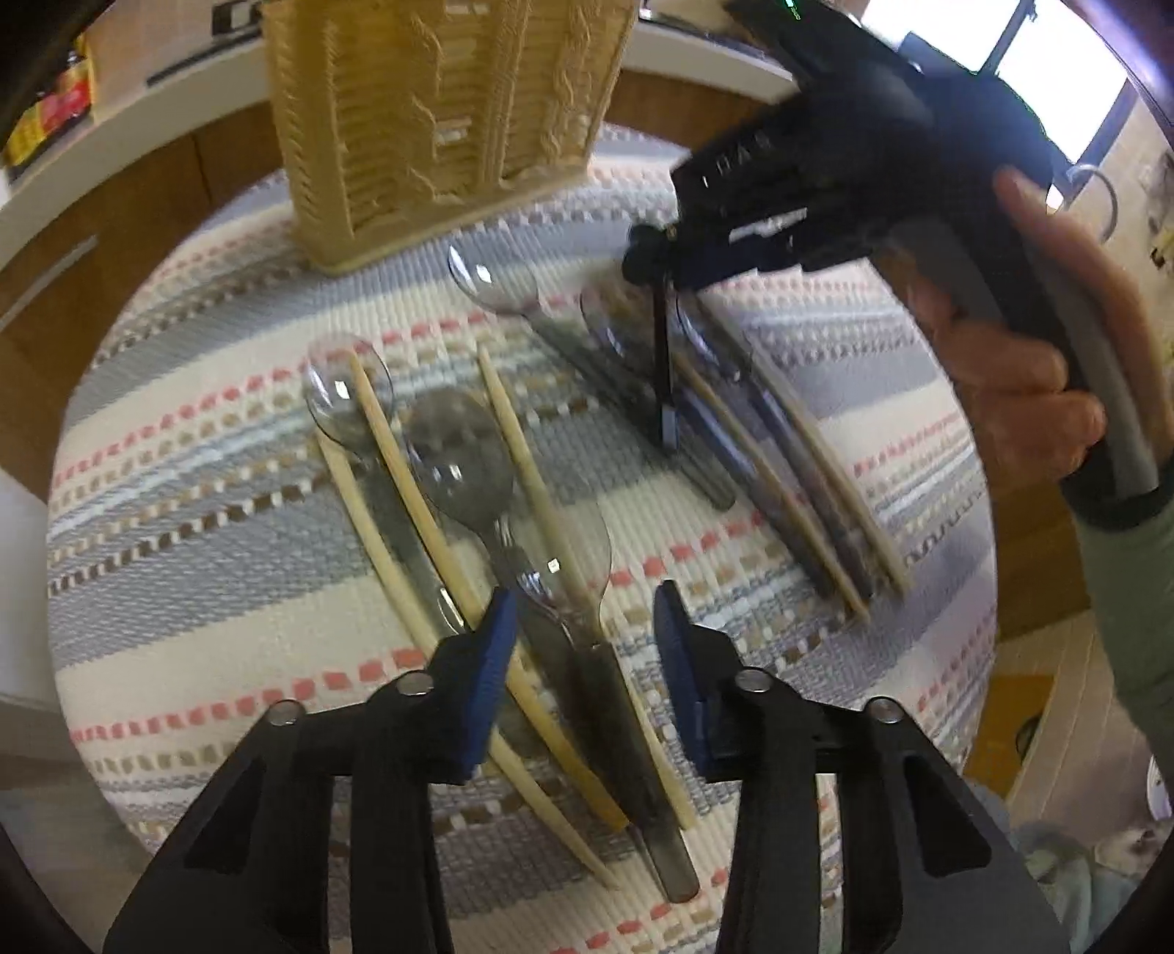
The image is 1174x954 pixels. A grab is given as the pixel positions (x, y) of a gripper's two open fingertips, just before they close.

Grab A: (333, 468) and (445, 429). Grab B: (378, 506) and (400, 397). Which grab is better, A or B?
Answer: A

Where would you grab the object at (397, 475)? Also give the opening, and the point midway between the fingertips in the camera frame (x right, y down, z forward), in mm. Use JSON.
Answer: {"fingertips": [[351, 462], [422, 429]], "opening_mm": 30, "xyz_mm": [-74, -16, 155]}

